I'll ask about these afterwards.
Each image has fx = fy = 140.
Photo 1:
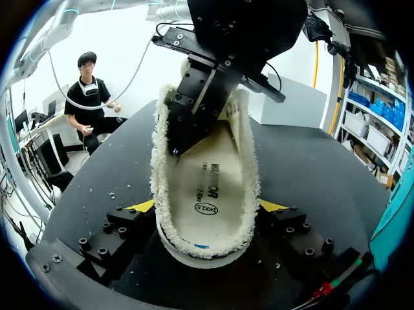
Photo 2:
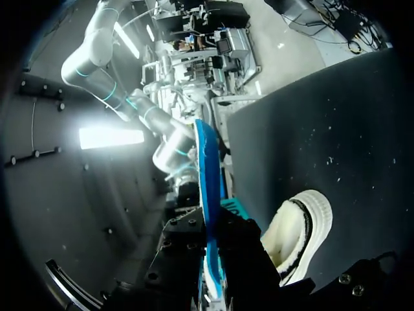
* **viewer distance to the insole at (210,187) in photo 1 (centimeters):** 10
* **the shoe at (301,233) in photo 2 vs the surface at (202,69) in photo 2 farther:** surface at (202,69) in photo 2
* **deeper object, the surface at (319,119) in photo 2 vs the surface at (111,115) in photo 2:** surface at (111,115) in photo 2
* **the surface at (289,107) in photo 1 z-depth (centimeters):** 32
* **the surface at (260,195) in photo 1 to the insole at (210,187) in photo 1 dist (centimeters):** 7
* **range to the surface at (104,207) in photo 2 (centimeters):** 213
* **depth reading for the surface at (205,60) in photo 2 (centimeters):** 279
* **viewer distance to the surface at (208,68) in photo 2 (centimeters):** 304
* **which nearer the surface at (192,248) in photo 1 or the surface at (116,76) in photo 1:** surface at (192,248) in photo 1
